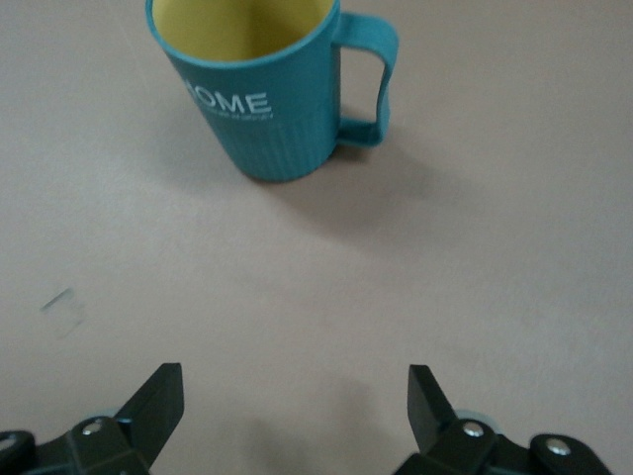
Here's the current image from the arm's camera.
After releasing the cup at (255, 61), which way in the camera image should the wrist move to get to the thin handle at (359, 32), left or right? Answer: right
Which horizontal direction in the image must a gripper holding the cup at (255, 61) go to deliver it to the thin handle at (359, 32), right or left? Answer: right
